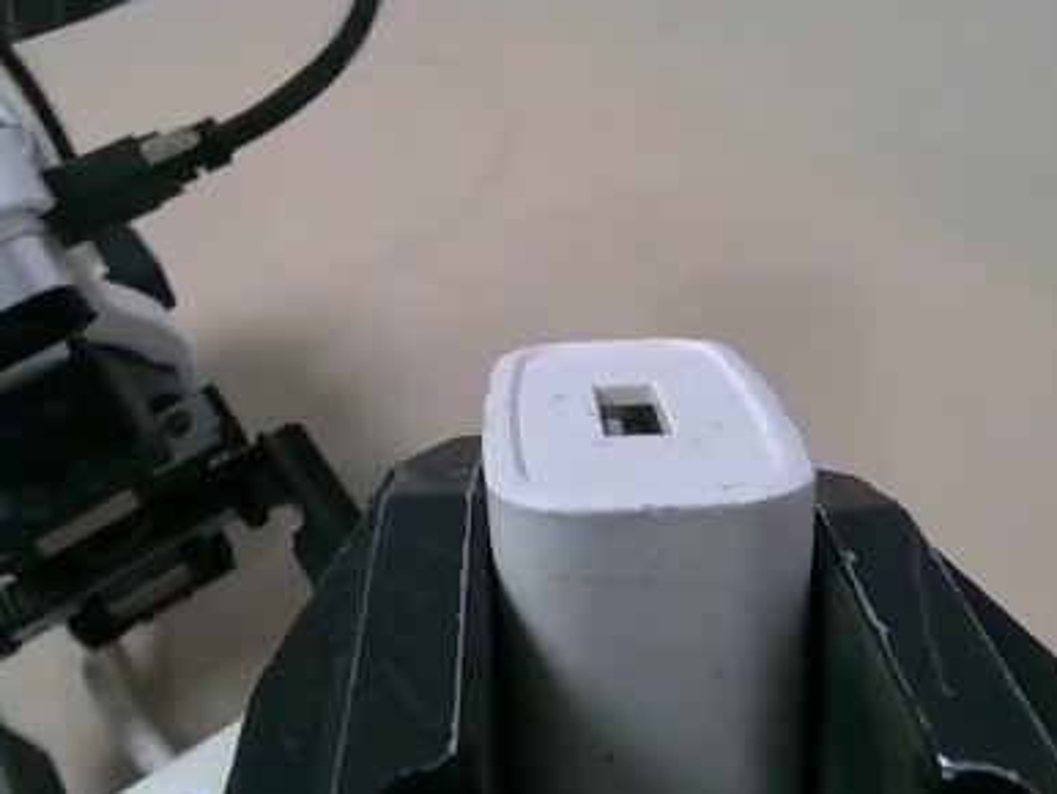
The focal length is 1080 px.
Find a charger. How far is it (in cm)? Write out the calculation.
Position in the image: (642, 595)
Opposite edges: (513, 654), (803, 654)
Apparent span = 803 - 513 = 290 px
True span ~ 1.9 cm
Depth = focal length * true span / apparent span = 1080 * 1.9 / 290 = 7.1 cm
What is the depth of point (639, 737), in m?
0.070
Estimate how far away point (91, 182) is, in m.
0.182
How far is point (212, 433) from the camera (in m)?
0.217
